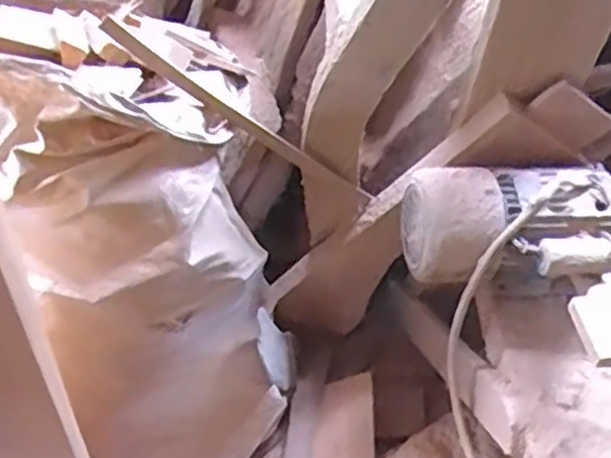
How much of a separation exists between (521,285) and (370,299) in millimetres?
354

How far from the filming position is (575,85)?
1087 mm

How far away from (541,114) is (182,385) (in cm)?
68.5

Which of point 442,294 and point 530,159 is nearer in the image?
point 530,159

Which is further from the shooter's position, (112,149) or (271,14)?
(271,14)

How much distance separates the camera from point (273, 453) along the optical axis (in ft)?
4.449

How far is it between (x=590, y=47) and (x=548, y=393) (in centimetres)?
50.4

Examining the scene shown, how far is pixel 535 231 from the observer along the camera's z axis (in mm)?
1049

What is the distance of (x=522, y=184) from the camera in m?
1.054

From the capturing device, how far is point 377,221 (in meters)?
1.230

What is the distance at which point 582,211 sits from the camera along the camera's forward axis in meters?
1.056

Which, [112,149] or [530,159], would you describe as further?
[530,159]

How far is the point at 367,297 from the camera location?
1.380 metres

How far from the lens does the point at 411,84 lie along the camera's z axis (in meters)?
1.237

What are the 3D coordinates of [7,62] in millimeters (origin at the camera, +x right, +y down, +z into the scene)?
(-355, -198, 865)

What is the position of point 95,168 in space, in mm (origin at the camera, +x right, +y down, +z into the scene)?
(-274, -80, 948)

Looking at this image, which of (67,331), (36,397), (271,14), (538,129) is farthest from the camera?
(271,14)

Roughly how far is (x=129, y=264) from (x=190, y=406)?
280 mm

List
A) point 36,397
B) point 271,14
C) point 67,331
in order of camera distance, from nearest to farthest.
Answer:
point 36,397 → point 67,331 → point 271,14

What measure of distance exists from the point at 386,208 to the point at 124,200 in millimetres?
448

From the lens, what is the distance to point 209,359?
113.8 centimetres

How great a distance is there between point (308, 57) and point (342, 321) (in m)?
0.498

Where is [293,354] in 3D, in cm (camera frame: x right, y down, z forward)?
(-2.3, 23.4, 135.5)
